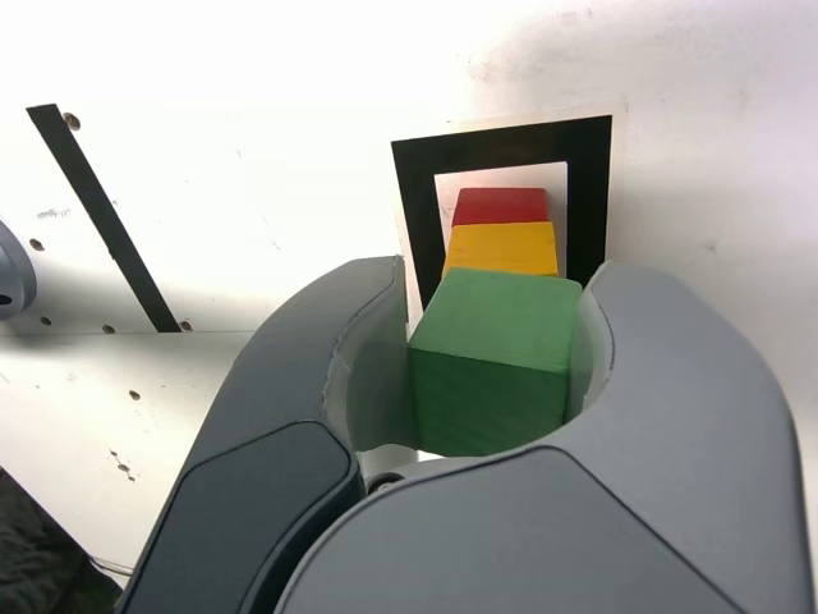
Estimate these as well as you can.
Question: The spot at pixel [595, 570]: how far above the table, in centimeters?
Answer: 20.2

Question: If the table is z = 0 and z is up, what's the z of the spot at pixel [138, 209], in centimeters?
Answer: 0.0

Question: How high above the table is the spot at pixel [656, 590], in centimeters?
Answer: 20.3

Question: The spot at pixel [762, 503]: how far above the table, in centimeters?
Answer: 19.2

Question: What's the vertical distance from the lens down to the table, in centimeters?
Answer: 23.0

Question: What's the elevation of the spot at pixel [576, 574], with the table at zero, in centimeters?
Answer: 20.3

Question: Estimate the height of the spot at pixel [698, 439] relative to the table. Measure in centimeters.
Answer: 18.4

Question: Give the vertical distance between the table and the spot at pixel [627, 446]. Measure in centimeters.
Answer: 18.6

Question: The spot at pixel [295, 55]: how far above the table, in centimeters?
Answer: 0.0

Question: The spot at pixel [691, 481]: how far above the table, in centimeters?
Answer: 19.1

